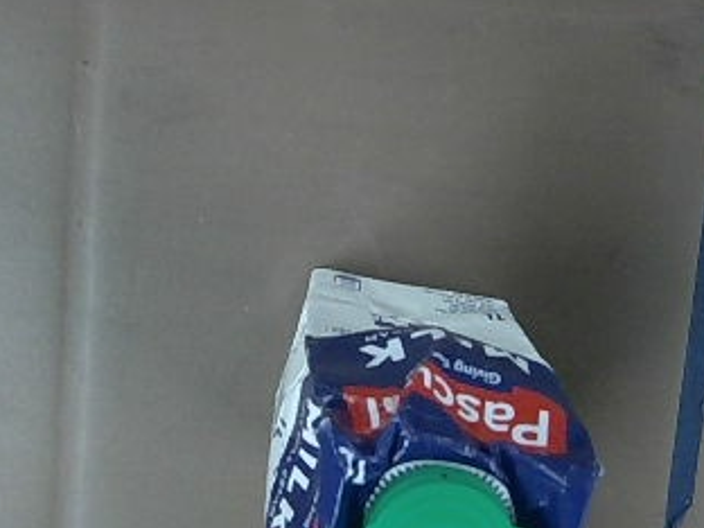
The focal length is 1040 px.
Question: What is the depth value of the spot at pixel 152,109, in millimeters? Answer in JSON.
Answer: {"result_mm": 383}

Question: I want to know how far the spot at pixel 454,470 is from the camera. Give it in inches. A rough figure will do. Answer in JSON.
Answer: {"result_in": 8}

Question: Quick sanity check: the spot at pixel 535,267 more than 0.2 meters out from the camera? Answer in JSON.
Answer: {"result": true}

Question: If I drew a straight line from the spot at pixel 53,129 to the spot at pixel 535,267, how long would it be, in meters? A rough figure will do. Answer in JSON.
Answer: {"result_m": 0.19}

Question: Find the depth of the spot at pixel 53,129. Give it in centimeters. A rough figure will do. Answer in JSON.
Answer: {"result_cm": 38}

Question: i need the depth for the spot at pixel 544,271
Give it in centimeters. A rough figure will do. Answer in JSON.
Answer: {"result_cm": 39}

